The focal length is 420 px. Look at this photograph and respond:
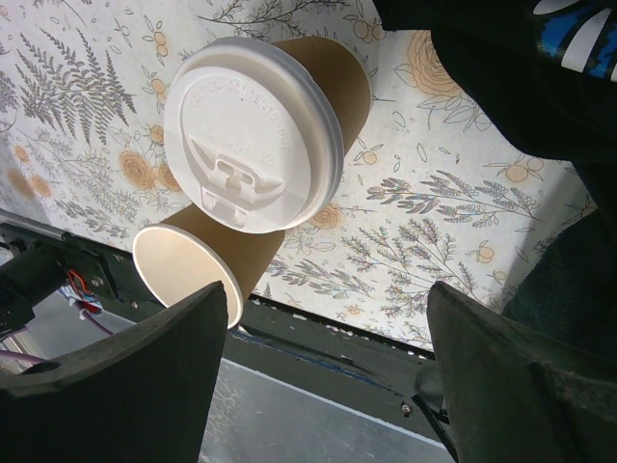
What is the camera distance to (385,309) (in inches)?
13.53

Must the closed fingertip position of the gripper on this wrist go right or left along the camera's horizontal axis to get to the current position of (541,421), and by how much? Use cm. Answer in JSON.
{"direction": "right", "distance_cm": 3.2}

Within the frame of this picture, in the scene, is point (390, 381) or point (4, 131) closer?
point (390, 381)

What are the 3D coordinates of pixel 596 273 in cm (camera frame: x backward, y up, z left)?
(-17.4, -1.8, -12.5)

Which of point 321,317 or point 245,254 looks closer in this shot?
point 245,254

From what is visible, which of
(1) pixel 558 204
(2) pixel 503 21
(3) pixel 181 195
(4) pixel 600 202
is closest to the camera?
(2) pixel 503 21

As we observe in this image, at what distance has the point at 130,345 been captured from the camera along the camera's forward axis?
0.294 ft

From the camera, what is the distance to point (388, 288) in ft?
1.080

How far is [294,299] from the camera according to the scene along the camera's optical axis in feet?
1.287

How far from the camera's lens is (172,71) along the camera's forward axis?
308mm

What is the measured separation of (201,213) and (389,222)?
0.128 m

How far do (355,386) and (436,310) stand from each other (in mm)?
316

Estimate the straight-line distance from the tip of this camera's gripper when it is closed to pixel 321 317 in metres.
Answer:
0.247

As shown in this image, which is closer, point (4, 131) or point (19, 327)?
point (4, 131)

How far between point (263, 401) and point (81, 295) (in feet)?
0.968

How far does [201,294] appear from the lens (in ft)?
0.419

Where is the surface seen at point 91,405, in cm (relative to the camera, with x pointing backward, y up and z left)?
(-6.6, -2.7, 3.4)

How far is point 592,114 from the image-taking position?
0.443ft

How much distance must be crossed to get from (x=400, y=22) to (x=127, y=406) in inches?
8.30

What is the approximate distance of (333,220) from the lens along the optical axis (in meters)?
0.317

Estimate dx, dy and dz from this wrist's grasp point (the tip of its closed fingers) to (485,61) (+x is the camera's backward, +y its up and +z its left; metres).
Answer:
(-0.003, 0.084, -0.059)

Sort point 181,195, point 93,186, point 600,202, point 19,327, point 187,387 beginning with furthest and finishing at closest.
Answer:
point 19,327
point 93,186
point 181,195
point 600,202
point 187,387

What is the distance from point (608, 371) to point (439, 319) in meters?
0.065

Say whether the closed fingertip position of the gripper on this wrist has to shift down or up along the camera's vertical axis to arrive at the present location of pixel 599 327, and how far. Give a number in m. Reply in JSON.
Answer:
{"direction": "down", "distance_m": 0.021}

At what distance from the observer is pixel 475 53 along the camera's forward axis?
0.501 ft

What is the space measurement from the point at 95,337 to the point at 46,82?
0.437 meters

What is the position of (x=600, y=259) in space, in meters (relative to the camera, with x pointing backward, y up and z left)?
(-0.173, -0.012, -0.126)
